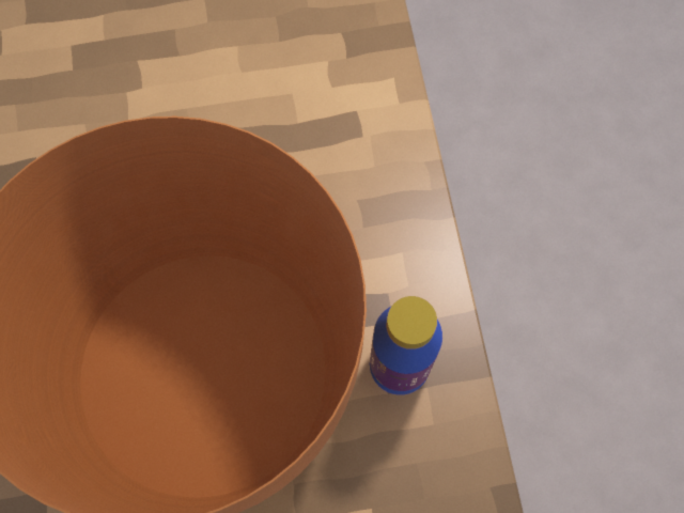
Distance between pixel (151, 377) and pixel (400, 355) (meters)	0.201
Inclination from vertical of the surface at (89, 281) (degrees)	15
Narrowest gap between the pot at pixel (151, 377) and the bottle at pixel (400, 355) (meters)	0.011
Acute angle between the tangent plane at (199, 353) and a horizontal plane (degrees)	0
